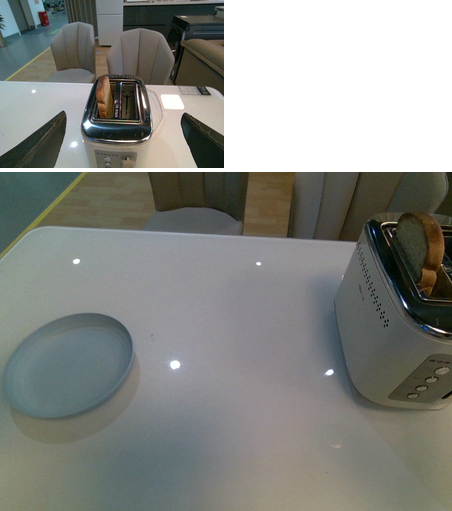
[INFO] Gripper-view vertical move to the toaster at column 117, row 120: Down.
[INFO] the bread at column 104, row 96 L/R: Left.
